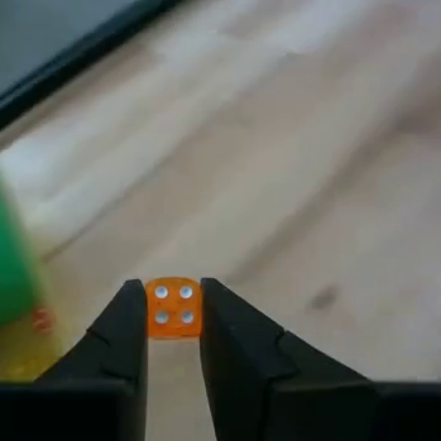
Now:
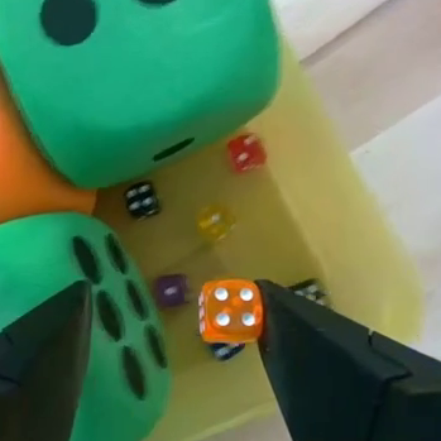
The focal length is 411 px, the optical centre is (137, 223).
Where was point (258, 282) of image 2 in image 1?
on the gripper
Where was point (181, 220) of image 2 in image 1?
[1, 369]
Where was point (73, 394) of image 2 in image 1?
on the gripper
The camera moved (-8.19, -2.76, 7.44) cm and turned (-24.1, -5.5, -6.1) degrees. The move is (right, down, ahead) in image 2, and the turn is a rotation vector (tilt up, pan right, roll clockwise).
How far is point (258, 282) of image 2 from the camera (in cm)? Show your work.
Same point in image 1: it moves with the camera, so can't triangulate
Estimated depth ≈ 10.4 cm
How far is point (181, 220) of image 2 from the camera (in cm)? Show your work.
Same point in image 1: (1, 369)
Lens distortion: small
With the camera's turn undone = (1, 369) rotated by (24.1, 5.5, 6.1) degrees = (45, 177)
Shift in x = 45 - 181 = -136 px
Pixels from centre = 45 - 137 = -92 px
Depth = (focal length · move right - pixels from centre · move ahead) / shift = (411 · (-8.19) - (-92) · 7.44) / (-136) = (-3366.09 - (-684.48)) / (-136) = -2681.61 / (-136) = 19.7 cm
